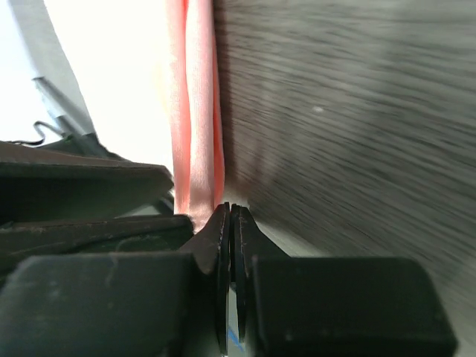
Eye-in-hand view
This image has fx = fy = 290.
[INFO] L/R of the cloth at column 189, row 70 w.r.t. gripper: left
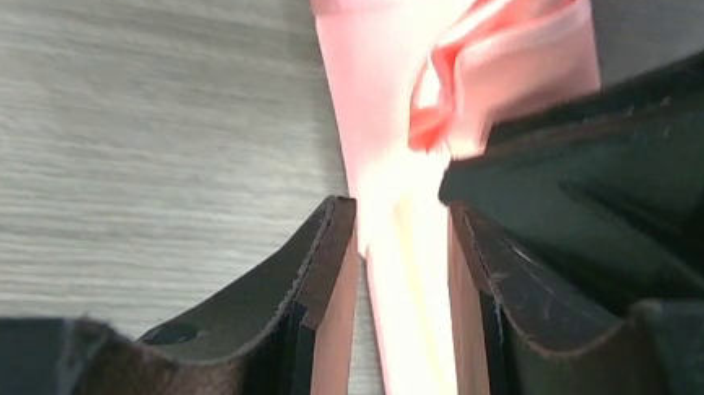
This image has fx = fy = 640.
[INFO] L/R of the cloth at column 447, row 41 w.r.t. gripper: right
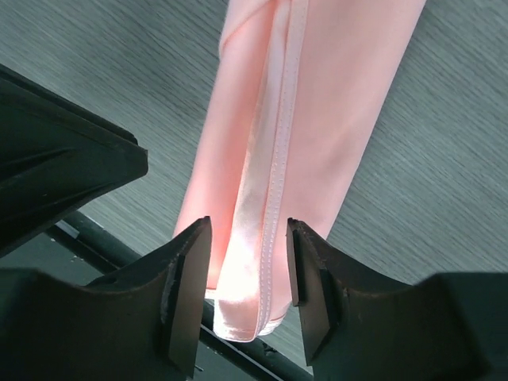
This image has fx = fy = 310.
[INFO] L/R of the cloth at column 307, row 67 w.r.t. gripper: right
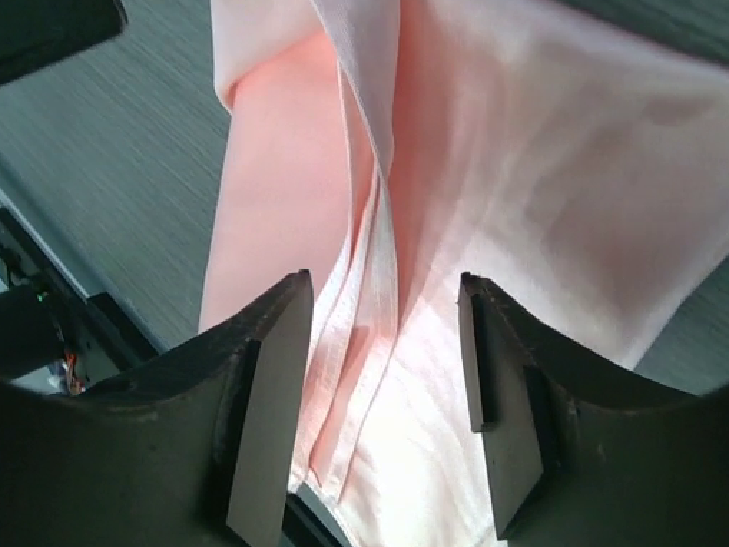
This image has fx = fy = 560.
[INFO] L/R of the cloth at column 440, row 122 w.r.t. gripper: right
